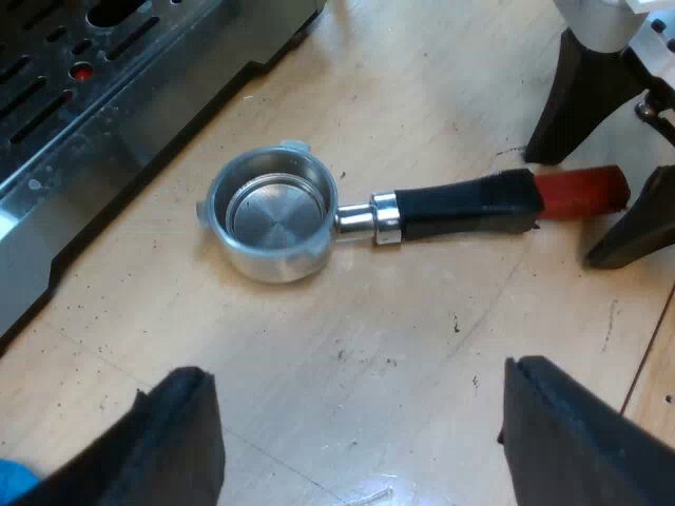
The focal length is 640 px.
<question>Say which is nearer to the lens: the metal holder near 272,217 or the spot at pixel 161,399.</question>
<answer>The spot at pixel 161,399.</answer>
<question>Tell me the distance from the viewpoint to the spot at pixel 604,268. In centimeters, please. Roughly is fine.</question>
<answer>About 32 cm.</answer>
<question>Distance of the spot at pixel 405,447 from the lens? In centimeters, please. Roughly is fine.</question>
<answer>About 28 cm.</answer>
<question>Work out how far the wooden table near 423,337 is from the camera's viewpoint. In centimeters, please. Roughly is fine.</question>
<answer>About 30 cm.</answer>
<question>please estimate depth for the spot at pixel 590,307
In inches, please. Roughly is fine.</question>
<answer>About 12 in.</answer>
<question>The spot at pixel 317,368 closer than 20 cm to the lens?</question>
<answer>No.</answer>
